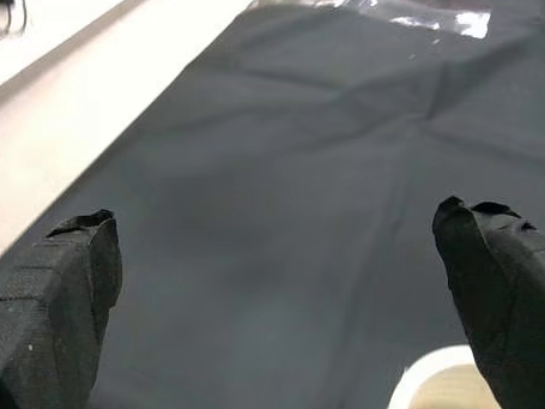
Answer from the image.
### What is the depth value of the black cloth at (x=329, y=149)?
~332 mm

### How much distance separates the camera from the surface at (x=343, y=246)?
~282 mm

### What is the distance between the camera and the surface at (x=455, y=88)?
~386 mm

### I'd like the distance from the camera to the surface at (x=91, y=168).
~294 mm

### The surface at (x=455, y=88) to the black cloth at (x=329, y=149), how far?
~128 mm

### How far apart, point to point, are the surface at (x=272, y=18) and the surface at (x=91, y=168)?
~230 mm

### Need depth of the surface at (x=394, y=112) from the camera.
~362 mm

